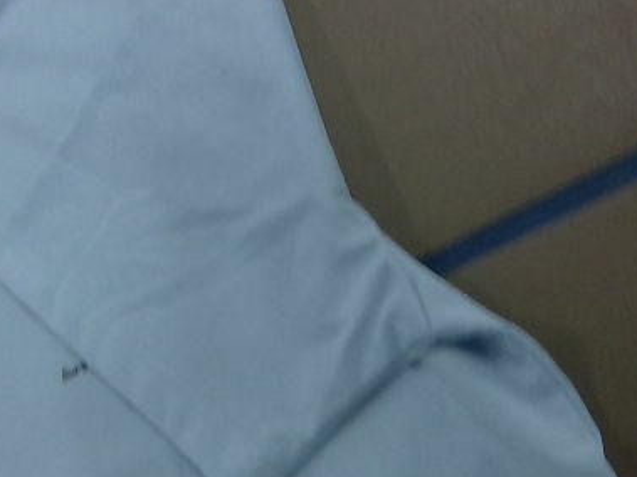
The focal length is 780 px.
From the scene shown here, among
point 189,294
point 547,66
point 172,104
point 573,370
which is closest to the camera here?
point 573,370

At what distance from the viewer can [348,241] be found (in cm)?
28.6

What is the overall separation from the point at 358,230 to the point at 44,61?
18.8 centimetres

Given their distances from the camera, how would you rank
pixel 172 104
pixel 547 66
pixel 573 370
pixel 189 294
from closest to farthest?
1. pixel 573 370
2. pixel 547 66
3. pixel 189 294
4. pixel 172 104

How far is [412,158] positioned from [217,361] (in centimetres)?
10.6

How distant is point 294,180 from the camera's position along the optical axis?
302mm

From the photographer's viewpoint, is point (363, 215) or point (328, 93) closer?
point (363, 215)

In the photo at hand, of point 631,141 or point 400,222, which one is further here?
point 400,222

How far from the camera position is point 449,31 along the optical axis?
0.984 feet

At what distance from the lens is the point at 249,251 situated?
30.3 cm

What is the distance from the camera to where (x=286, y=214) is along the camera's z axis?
0.984 feet

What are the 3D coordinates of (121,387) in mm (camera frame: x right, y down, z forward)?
(-80, 61, 310)

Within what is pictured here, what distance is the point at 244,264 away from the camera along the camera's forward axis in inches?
11.89

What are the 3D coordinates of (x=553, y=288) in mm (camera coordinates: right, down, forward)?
(77, 17, 262)

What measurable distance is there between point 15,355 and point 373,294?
0.167 m

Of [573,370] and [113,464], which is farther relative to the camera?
[113,464]

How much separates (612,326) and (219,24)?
0.645ft

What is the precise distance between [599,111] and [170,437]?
7.66 inches

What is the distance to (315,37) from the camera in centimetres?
32.1

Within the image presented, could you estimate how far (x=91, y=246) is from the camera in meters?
0.332

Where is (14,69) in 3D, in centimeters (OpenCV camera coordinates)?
(-14.9, -8.3, 37.7)

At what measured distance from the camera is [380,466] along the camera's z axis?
26.5cm

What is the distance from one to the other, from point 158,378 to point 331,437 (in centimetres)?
7.7
